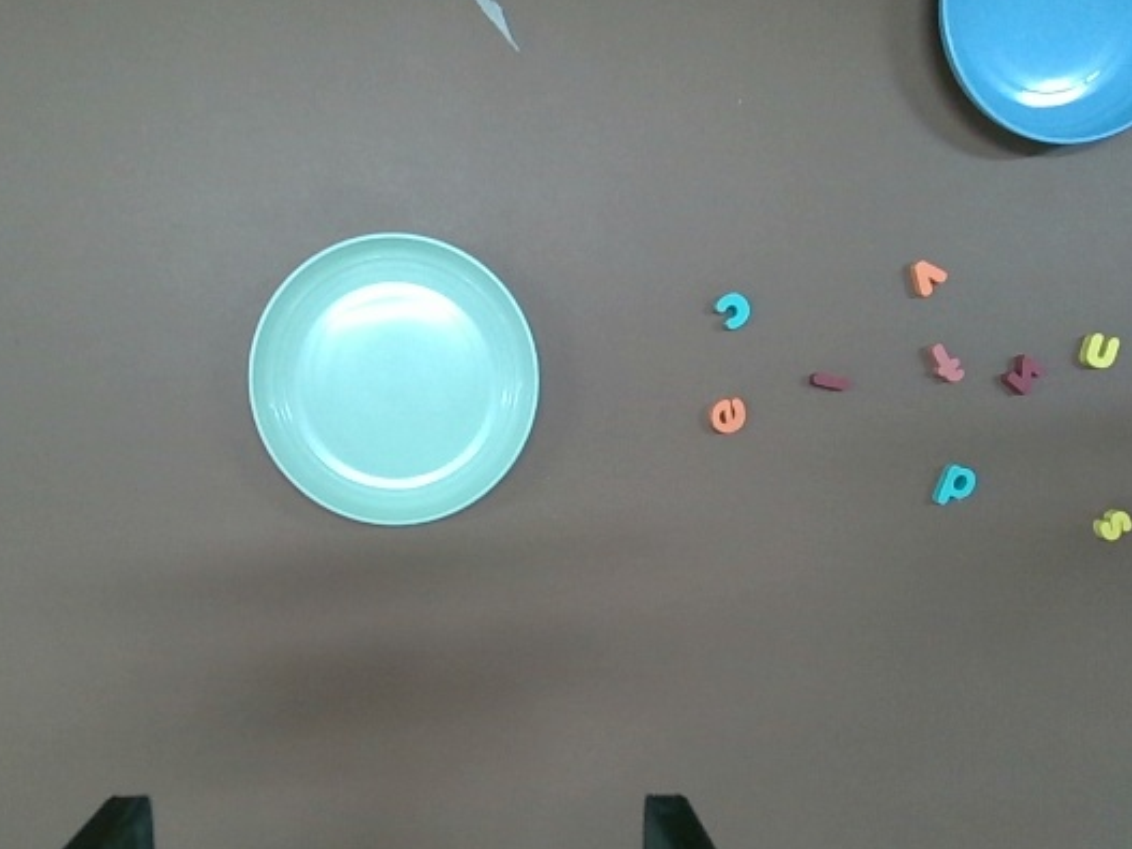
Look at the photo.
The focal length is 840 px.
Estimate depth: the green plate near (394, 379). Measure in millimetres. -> About 590 mm
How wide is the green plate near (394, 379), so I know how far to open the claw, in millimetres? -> About 200 mm
